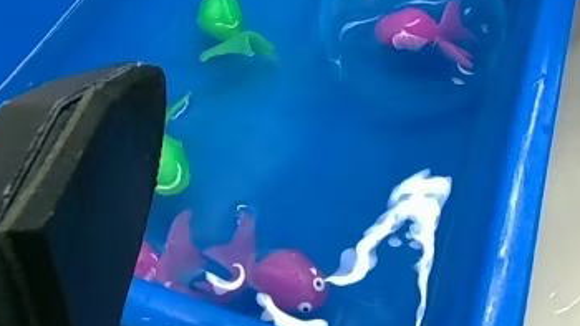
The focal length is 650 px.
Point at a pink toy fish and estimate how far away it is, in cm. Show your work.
Position in the image: (408, 28)
Edge pixels: (391, 13), (472, 37)
Size in the image = sqrt((472 - 391)^2 + (37 - 13)^2) = 84 px
Physical size ≈ 3.6 cm
Depth = focal length * physical size / size in the image = 650 * 3.6 / 84 = 27.9 cm
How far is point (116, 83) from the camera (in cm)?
7.7
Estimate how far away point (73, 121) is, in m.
0.069
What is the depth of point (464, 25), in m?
0.277
